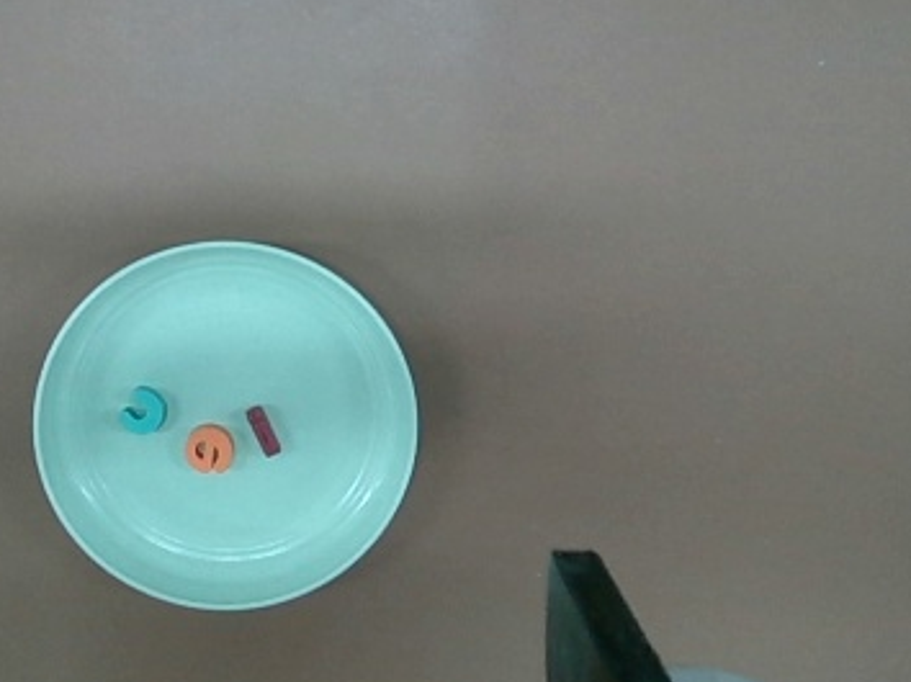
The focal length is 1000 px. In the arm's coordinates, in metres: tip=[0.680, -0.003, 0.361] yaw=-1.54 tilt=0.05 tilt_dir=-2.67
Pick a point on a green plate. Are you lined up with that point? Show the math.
Green plate: pixel (222, 325)
Where the gripper would land: (285, 221)
Offset right in the image ≈ -0.035 m
Offset up in the image ≈ -0.054 m
Image right, in the arm's axes = (cos(yaw), sin(yaw)) = (cos(-1.54), sin(-1.54)) = (0.031, -1.000)
Image up, in the arm's axes = (-sin(yaw), cos(yaw)) = (1.000, 0.031)
Move = offset right · image right + offset up · image up = -0.035 · (0.031, -1.000) + (-0.054) · (1.000, 0.031) = (-0.055, 0.033) m
Target = tip + move = (0.680, -0.003) + (-0.055, 0.033) = (0.625, 0.030) m
Length of the move = √((-0.055)² + 0.033²) = 0.064 m
Lined up (within 0.02 m)? 0.064 ≥ 0.02, so no
